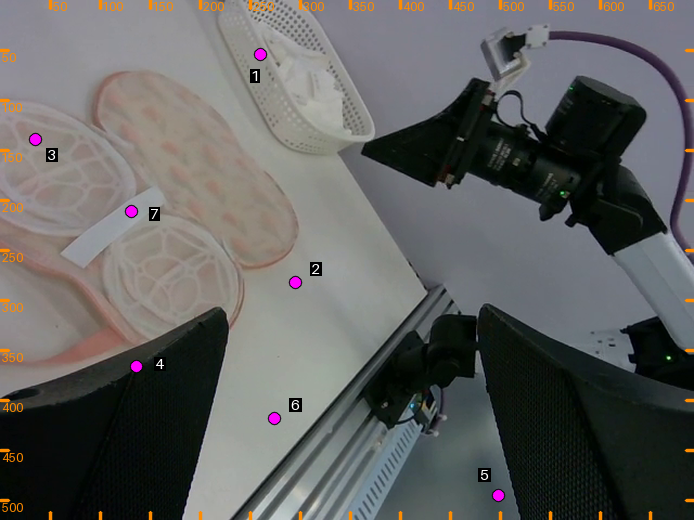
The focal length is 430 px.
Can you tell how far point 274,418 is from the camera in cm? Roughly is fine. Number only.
48
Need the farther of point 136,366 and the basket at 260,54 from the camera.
basket at 260,54
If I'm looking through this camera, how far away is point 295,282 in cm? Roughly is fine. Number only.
61
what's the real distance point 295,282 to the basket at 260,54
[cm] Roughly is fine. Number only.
40
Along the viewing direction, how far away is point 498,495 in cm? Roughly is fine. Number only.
73
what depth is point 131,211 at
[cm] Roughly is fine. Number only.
43
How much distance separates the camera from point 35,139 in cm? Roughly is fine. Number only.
42
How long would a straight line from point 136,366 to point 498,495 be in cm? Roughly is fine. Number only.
80
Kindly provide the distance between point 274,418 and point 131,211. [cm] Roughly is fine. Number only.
27
